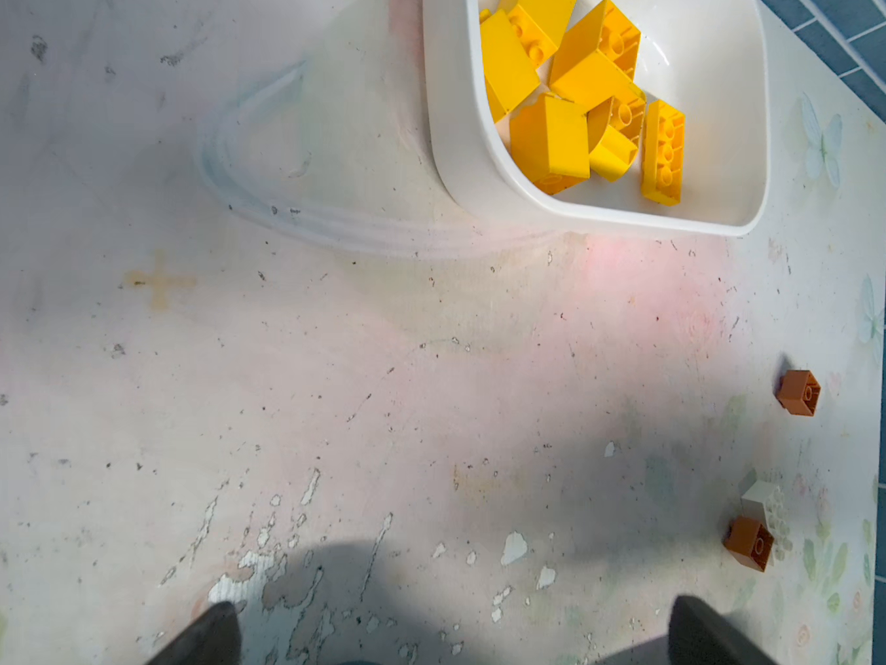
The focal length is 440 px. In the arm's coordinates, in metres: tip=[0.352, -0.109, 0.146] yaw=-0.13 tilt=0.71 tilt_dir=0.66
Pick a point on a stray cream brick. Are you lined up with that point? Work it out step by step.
Stray cream brick: pixel (763, 500)
Spot straight below the gripper: (298, 484)
Error right in the picture ≈ 0.401 m
Error up in the picture ≈ -0.059 m
Picture right, in the arm's axes = (cos(yaw), sin(yaw)) = (cos(-0.13), sin(-0.13)) = (0.992, -0.130)
Picture up, in the arm's axes = (-sin(yaw), cos(yaw)) = (0.130, 0.992)
Move = error right * picture right + error up * picture up = 0.401 * (0.992, -0.130) + (-0.059) * (0.130, 0.992) = (0.390, -0.111) m
Goal = tip + move = (0.352, -0.109) + (0.390, -0.111) = (0.742, -0.220) m
Length of the move = sqrt(0.390^2 + (-0.111)^2) = 0.405 m
Lined up (within 0.02 m)? 0.405 >= 0.02, so no
